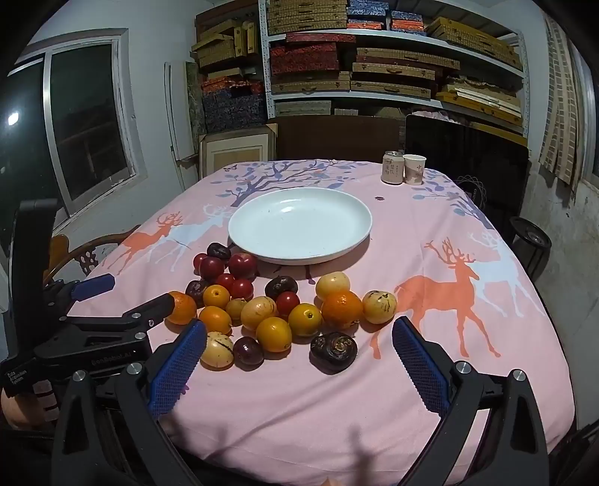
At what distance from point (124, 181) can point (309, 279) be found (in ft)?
4.974

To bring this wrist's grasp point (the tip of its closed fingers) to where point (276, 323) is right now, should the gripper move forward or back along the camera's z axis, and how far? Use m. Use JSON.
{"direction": "forward", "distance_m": 0.099}

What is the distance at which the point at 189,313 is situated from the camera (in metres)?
0.251

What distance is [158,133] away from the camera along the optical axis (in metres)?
1.211

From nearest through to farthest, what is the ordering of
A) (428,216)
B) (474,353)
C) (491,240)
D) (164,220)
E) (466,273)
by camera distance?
(474,353)
(466,273)
(491,240)
(428,216)
(164,220)

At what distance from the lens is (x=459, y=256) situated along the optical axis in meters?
0.337

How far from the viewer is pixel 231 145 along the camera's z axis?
4.931 feet

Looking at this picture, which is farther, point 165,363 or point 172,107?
point 172,107

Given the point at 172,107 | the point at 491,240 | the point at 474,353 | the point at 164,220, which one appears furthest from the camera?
the point at 172,107

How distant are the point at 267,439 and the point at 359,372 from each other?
4.37 inches

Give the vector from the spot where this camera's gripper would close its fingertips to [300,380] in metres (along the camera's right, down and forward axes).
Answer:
(-0.001, 0.087, 0.074)

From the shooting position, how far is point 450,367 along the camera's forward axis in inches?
2.56

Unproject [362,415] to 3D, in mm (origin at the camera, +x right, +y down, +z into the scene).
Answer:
(55, 144, 164)

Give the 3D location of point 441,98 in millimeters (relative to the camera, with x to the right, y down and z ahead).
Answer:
(895, -993, 1007)

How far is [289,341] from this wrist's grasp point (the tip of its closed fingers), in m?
0.109

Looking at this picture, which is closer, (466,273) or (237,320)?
(237,320)

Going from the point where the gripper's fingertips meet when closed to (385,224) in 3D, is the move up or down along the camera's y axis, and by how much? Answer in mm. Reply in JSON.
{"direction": "up", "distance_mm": 96}

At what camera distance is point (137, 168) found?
1188 millimetres

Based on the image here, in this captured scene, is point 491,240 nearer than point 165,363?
No

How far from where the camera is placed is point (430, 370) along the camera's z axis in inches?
2.66

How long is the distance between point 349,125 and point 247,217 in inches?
48.18

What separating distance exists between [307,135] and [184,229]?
48.87 inches

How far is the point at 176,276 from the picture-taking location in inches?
13.33

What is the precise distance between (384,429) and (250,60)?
2.113m

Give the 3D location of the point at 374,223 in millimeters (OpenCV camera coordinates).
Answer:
(145, -62, 439)

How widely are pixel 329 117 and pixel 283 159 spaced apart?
43.6 cm

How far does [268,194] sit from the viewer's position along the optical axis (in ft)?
1.619
